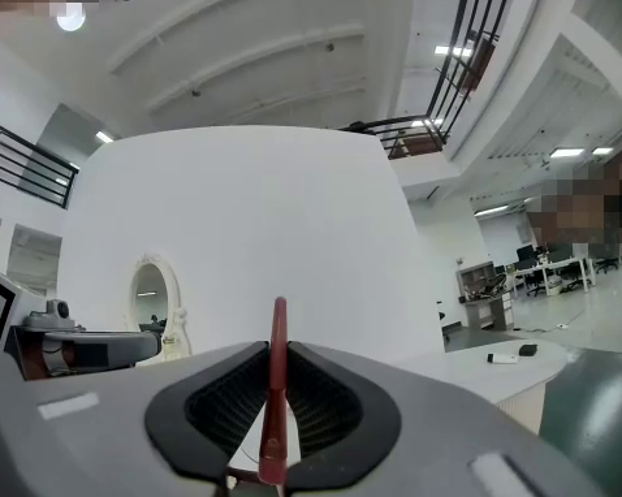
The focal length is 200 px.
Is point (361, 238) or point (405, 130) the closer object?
point (361, 238)

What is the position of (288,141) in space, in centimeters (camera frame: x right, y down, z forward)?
(-13.9, -72.8, 123.2)

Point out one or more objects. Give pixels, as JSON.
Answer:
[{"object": "thin red stick", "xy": [277, 380]}]

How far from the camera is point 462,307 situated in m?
3.345

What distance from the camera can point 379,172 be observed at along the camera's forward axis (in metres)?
1.110

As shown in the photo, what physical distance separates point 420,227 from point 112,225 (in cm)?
484.4

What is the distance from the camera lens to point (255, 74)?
12.214ft

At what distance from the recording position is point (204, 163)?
1288 millimetres

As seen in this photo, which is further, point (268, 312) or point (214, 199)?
point (214, 199)

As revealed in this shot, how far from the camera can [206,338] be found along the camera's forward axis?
991 millimetres

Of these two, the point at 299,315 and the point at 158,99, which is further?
the point at 158,99

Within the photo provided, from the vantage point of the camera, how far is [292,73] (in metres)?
3.904

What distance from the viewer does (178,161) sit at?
134.0 cm

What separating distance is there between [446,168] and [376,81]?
315.9cm

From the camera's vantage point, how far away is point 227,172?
1235 millimetres

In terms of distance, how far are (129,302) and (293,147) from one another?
1.642 metres

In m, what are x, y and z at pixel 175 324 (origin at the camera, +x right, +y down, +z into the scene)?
(-0.814, 0.469, 0.974)

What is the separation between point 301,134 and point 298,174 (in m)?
0.336
